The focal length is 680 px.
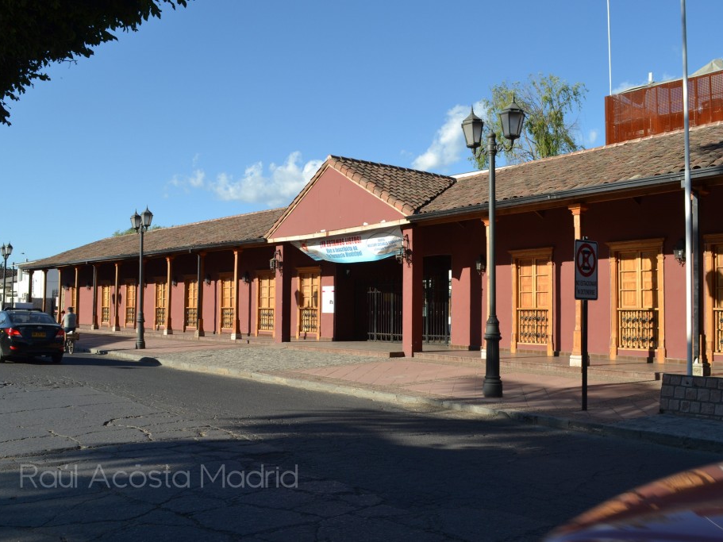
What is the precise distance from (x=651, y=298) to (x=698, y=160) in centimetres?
334

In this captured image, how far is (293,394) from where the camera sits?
11.9 meters

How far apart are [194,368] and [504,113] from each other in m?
9.66

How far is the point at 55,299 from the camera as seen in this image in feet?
140

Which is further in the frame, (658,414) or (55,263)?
(55,263)

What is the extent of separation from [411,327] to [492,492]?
11.7 metres

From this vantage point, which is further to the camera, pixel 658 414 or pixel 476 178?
pixel 476 178

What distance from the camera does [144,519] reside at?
4.95 meters

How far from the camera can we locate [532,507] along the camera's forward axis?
538 centimetres

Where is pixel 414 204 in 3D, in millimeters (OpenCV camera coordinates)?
(1373, -1722, 17631)

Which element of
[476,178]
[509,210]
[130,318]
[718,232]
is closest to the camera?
[718,232]

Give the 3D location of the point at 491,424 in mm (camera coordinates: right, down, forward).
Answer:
(1785, 2112, 9367)

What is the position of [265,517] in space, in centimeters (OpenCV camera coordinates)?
(-71, 181, 503)

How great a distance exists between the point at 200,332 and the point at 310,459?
20.3m

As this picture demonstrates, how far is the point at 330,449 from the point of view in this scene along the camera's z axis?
735 centimetres

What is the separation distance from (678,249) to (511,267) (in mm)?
4388

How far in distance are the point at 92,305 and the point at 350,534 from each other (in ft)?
116

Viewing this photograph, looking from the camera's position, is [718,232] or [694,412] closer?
[694,412]

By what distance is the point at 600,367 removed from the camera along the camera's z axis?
13.6 metres

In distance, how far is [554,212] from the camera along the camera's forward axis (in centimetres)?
1621

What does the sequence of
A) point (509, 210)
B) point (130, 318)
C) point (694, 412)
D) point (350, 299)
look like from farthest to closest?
point (130, 318), point (350, 299), point (509, 210), point (694, 412)

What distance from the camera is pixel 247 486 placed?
586 centimetres

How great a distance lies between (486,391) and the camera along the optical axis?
11.2m
